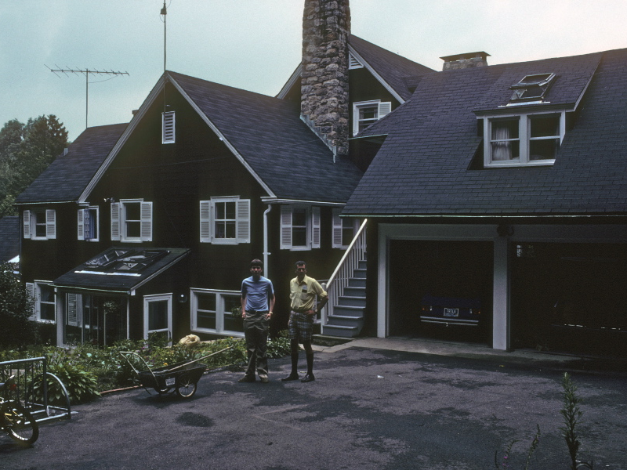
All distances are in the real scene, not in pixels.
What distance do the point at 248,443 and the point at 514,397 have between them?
4931 millimetres

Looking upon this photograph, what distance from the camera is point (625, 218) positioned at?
13.6 m

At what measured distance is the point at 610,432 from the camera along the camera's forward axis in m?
9.01

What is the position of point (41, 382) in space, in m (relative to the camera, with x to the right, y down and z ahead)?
(-4.04, 2.20, 9.69)

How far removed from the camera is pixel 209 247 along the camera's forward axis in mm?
21730

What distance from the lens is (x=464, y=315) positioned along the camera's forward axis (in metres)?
16.4

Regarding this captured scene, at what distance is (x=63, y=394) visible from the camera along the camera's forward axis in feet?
32.4

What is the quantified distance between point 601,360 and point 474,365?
3044 millimetres

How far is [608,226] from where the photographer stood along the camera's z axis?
14.3m

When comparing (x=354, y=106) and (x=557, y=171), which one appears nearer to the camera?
(x=557, y=171)

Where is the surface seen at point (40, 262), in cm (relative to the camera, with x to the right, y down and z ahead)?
(-1177, 120, 2805)

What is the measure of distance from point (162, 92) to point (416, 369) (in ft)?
47.4

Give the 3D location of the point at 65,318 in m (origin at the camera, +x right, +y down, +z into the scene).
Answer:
(-9.56, 3.22, 25.08)

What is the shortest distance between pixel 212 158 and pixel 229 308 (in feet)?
16.4

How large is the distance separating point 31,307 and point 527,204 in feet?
68.8

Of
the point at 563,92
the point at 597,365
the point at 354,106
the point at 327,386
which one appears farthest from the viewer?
the point at 354,106

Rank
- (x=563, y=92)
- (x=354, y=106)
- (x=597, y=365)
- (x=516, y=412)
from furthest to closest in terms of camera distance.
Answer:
1. (x=354, y=106)
2. (x=563, y=92)
3. (x=597, y=365)
4. (x=516, y=412)

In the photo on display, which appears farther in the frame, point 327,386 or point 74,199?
point 74,199

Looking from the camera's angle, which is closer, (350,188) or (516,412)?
(516,412)

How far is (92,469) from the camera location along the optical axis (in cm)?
750

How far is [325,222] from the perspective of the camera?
22641mm

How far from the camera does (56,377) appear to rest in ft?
29.8

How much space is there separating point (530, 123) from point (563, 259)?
3557 mm
